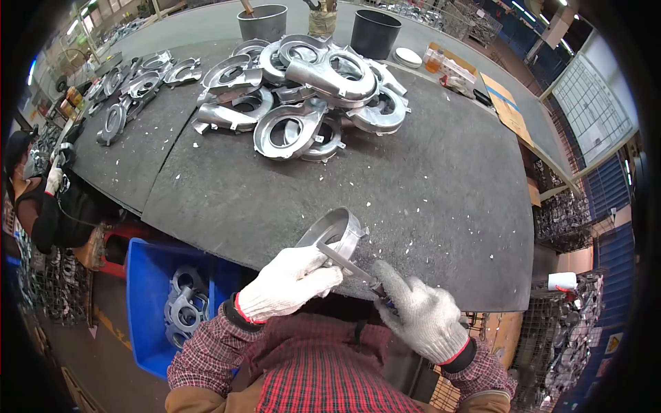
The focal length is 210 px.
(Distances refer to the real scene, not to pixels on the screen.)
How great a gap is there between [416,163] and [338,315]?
21.21 inches

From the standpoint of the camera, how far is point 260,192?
447 millimetres

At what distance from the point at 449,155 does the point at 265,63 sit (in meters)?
0.576

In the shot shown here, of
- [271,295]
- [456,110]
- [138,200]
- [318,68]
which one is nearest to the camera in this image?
[271,295]

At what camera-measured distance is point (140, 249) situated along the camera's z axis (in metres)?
0.552

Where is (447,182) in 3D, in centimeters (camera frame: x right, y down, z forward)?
(33.2, -6.5, 50.7)

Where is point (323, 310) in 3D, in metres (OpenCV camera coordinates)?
(-0.004, 0.355, 0.667)

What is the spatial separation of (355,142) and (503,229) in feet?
1.738

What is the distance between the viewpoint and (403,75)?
25.16 inches

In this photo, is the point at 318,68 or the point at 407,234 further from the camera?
the point at 407,234

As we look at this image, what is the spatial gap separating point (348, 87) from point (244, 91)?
26.8 centimetres

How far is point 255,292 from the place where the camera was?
0.248 metres

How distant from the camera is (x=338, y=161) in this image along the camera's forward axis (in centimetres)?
49.3

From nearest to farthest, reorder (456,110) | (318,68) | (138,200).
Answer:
(318,68) → (138,200) → (456,110)

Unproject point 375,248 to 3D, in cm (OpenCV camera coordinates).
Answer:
(10.5, 8.7, 43.5)

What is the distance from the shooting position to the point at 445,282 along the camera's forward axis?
42.5 centimetres

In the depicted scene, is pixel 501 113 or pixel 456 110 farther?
pixel 501 113

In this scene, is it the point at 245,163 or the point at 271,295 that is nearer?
the point at 271,295

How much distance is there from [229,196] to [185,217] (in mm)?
119

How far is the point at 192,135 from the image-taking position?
48.8 cm

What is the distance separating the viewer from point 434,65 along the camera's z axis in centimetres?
66.9

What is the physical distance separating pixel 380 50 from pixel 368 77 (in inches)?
14.72

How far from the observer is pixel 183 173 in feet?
1.473
